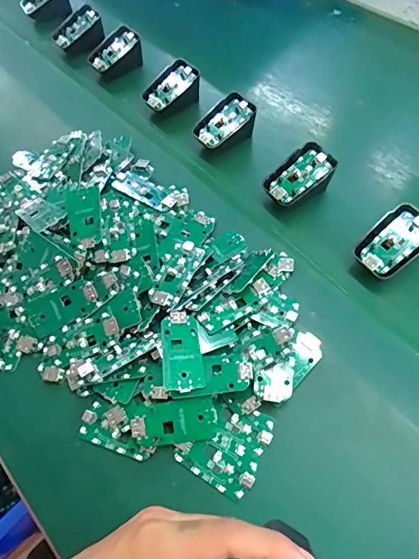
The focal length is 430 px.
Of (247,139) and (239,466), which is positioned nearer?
(239,466)

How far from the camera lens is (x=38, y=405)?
0.359 meters

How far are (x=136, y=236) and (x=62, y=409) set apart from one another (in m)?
0.161

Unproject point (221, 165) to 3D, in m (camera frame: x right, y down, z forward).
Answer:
(0.013, -0.129, 0.491)

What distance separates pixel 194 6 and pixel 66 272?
663mm

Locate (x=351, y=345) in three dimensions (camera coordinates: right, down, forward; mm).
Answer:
(118, 55, 360)

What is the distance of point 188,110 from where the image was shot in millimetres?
543

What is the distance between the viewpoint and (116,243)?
395mm

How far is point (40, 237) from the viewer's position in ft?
1.277

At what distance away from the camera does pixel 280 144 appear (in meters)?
0.503

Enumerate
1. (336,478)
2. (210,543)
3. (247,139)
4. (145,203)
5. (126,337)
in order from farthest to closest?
(247,139) → (145,203) → (126,337) → (336,478) → (210,543)

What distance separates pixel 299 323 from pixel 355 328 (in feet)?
0.167

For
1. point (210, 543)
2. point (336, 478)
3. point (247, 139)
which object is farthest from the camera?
point (247, 139)

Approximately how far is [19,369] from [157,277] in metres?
0.142

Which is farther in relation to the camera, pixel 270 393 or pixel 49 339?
pixel 49 339

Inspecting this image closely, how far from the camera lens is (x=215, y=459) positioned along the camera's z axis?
321 millimetres

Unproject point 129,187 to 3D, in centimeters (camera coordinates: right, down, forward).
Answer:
(-7.8, -9.0, 42.6)

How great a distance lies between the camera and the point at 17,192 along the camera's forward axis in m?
0.447

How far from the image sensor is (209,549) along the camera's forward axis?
20.8cm

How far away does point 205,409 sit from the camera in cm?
33.2

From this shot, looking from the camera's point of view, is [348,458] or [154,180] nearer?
[348,458]

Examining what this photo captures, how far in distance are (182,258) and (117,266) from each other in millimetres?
59

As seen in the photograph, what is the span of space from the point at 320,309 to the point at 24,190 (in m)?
0.318
